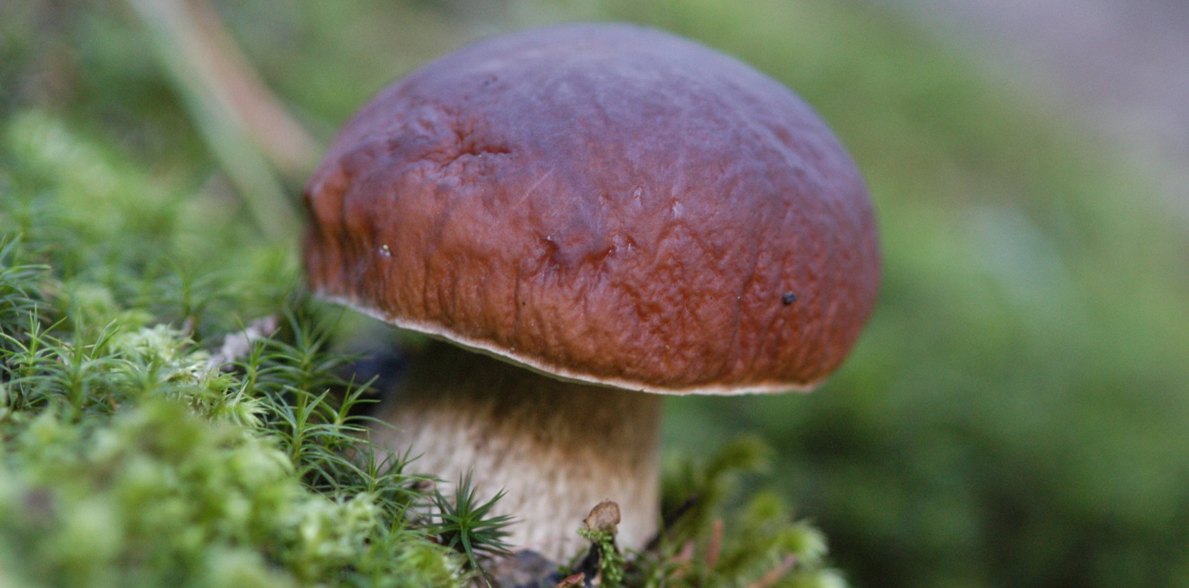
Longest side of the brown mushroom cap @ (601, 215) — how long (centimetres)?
Around 7.2 cm
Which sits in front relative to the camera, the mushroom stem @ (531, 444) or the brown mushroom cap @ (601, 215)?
The brown mushroom cap
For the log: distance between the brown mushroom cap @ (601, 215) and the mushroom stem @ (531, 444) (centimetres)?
Around 4.2 cm
